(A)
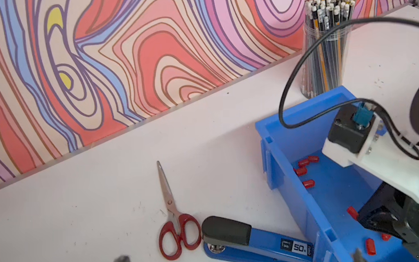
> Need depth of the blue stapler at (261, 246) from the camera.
34.7 centimetres
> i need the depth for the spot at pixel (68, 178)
55.8 centimetres
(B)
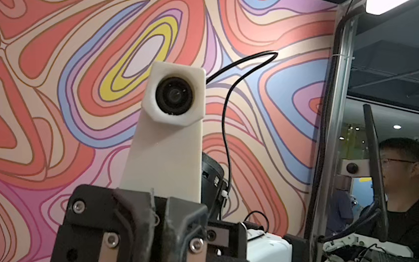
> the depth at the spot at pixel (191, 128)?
19.8 centimetres
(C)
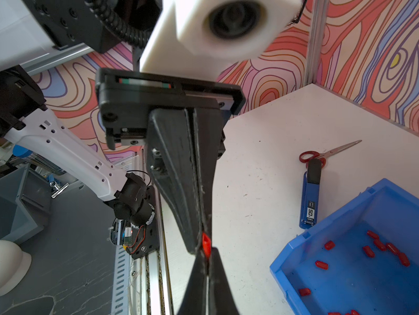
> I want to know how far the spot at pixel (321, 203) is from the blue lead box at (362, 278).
14.4 centimetres
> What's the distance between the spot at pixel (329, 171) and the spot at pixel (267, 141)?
19.4 centimetres
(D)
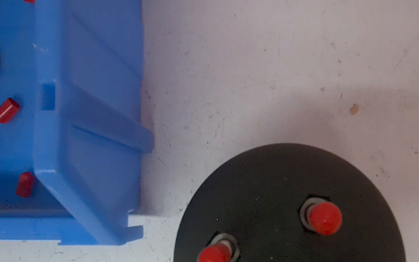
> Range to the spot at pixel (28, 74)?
29.7 centimetres
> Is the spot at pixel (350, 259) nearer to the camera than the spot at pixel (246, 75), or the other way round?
The spot at pixel (350, 259)
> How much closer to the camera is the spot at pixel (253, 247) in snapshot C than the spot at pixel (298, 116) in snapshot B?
44.0 centimetres
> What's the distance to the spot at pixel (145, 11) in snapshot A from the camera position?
51.3 centimetres
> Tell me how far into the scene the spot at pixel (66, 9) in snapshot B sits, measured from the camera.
69.7 centimetres
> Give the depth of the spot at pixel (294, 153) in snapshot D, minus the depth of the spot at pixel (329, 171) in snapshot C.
-31.9 centimetres
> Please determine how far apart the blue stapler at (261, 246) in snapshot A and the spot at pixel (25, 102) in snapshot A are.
47.1 centimetres
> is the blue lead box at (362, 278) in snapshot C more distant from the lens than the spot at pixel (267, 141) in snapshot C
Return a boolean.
False
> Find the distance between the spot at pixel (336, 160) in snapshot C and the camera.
48.0 centimetres
